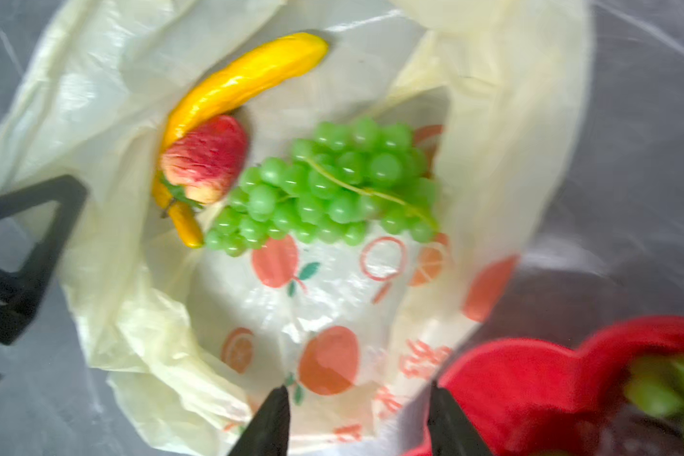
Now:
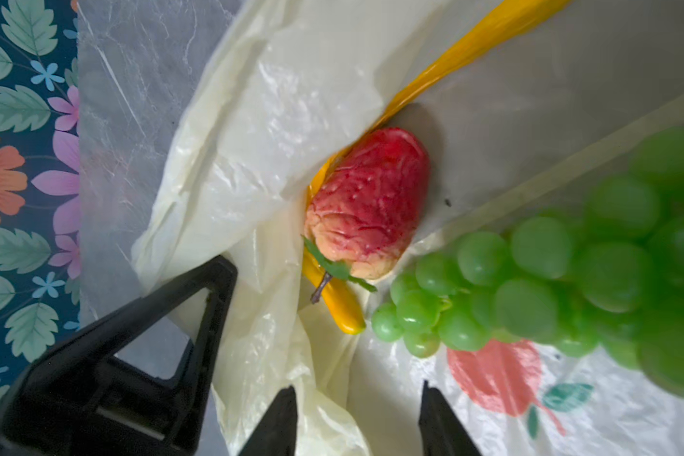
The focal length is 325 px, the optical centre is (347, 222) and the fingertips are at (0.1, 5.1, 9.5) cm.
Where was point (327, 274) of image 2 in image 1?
[173, 198]
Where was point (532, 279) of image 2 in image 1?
[265, 184]
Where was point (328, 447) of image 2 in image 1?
[160, 316]
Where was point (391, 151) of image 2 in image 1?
[220, 127]
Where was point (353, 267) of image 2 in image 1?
[187, 189]
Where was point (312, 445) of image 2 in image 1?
[146, 314]
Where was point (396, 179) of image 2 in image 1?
[221, 142]
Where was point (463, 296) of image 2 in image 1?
[245, 205]
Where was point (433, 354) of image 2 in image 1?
[242, 255]
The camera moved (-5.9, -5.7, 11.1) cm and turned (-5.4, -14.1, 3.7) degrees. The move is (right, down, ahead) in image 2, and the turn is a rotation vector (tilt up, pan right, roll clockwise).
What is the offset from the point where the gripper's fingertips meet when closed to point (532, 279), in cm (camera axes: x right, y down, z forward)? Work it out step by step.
Match in image 1: (265, 184)
Lens distortion: small
With the camera's turn undone = (265, 184) rotated by (5.4, 14.1, -3.7) degrees = (343, 157)
Shift in x = 343 - 532 = -189 px
Pixels from centre = 343 - 347 = -4 px
Depth = (focal length * move right - pixels from centre * move ahead) / shift = (325 * (-5.9) - (-4) * 11.1) / (-189) = (-1917.5 - (-44.4)) / (-189) = -1873.1 / (-189) = 9.9 cm
Right of the camera ~ 5.6 cm
Down from the camera ~ 1.6 cm
Offset = (right, down, depth) - fingertips = (5.6, 1.6, 9.9) - (0.1, 5.1, 9.5) = (5.5, -3.5, 0.4) cm
Would closing now pinch that exact spot? no
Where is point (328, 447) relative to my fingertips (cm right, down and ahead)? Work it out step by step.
Match in image 1: (160, 316)
Lens distortion: small
With the camera's turn undone = (160, 316) rotated by (5.4, 14.1, -3.7) degrees = (262, 284)
Shift in y = 284 - 447 = -163 px
Pixels from centre = 284 - 222 = 62 px
Depth = (focal length * move down - pixels from centre * move ahead) / shift = (325 * (-5.7) - 62 * 11.1) / (-163) = (-1852.5 - 688.2) / (-163) = -2540.7 / (-163) = 15.6 cm
Right of the camera ~ -0.9 cm
Down from the camera ~ 10.1 cm
Offset = (right, down, depth) - fingertips = (-0.9, 10.1, 15.6) - (0.1, 5.1, 9.5) = (-1.0, 5.0, 6.1) cm
Would closing now pinch that exact spot? no
